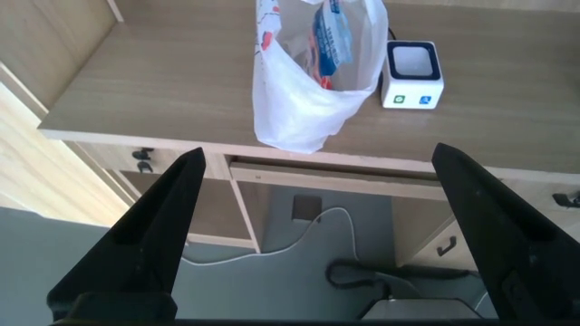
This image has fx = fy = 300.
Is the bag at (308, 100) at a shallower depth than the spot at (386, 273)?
Yep
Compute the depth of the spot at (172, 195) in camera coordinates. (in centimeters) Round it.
10
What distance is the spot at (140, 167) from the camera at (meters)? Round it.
0.56
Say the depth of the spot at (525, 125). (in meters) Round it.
0.52
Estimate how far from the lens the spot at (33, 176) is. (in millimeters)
804
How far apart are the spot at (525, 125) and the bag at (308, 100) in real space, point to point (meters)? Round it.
0.42
